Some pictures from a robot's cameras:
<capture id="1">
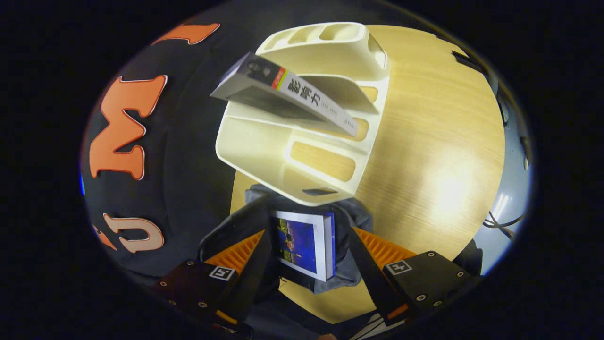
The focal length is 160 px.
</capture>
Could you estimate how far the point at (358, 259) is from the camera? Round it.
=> 11 centimetres
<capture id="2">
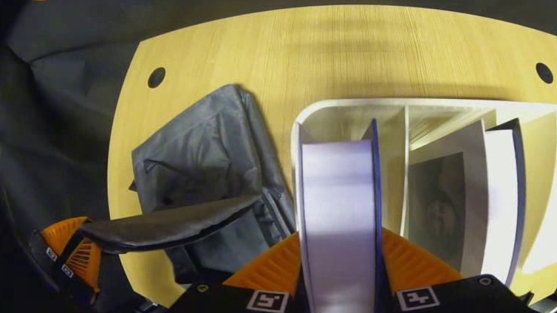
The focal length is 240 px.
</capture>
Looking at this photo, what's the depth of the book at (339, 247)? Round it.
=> 11 centimetres
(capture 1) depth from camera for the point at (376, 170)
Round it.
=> 24 centimetres
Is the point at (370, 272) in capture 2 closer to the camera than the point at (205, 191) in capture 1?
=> yep
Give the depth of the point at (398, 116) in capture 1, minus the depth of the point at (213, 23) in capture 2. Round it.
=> -25 centimetres
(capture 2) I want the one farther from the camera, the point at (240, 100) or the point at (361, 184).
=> the point at (240, 100)
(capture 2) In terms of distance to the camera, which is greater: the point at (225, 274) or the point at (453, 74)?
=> the point at (225, 274)
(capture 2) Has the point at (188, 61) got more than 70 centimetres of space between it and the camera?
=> nope
